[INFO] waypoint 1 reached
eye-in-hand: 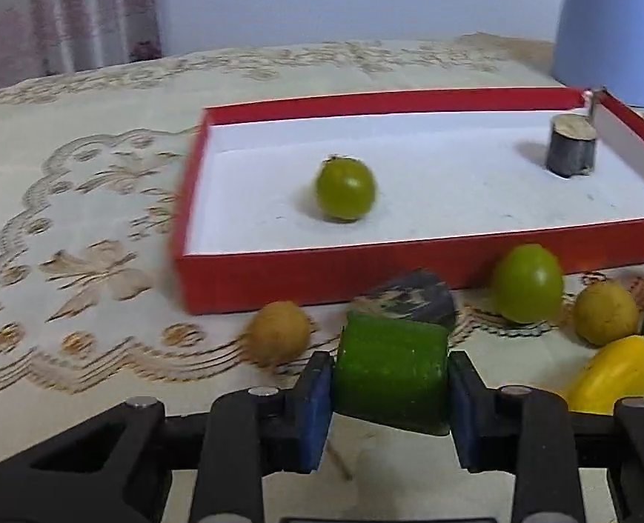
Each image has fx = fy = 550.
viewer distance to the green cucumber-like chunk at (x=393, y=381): 13.4 centimetres
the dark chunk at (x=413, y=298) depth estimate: 21.7 centimetres
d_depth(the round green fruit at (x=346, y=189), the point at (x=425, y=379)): 16.4 centimetres
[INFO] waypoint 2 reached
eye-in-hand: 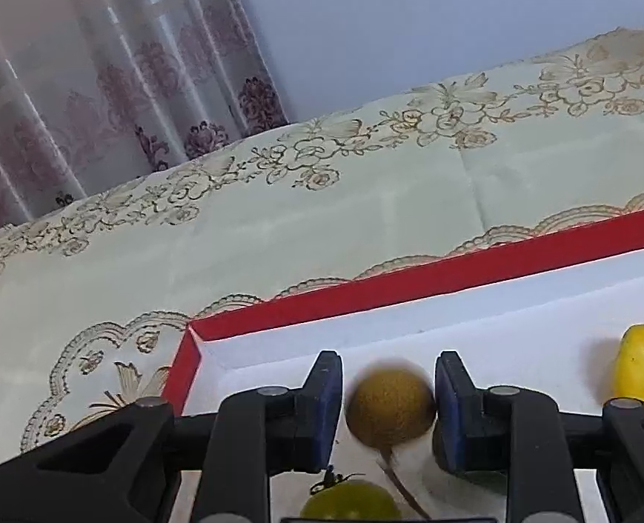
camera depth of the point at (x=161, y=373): 30.3 centimetres
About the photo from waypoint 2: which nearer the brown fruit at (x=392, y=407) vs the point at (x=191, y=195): the brown fruit at (x=392, y=407)
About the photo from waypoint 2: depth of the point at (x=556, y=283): 23.2 centimetres
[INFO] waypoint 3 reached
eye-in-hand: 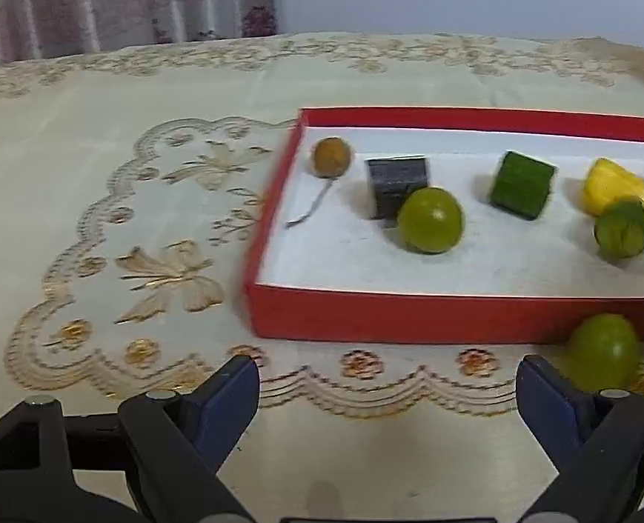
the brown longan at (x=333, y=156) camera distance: 35.3 centimetres
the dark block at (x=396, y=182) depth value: 29.9 centimetres
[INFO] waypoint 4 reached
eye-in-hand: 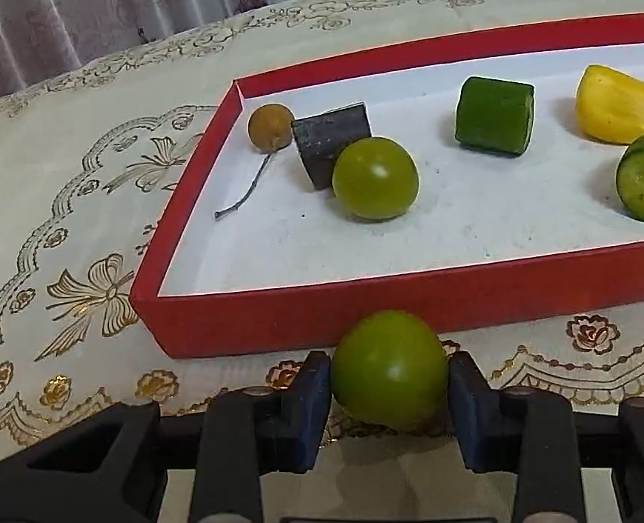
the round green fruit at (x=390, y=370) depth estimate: 13.5 centimetres
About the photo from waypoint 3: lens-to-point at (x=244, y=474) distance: 20.5 centimetres
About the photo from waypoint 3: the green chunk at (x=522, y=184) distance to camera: 30.4 centimetres
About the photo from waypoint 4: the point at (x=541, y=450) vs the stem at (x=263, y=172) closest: the point at (x=541, y=450)
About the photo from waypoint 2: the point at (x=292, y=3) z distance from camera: 109.5 centimetres
